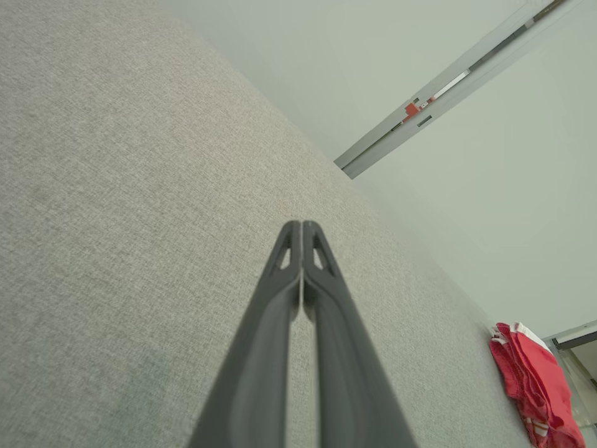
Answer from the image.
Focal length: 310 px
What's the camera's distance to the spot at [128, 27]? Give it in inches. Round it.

11 in

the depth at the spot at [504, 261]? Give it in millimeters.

922 mm

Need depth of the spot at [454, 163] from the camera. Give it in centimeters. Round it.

75 cm

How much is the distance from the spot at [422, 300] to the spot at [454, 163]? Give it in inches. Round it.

19 in

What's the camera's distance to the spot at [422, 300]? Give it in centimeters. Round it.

40 cm

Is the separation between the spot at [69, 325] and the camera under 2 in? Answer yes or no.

No

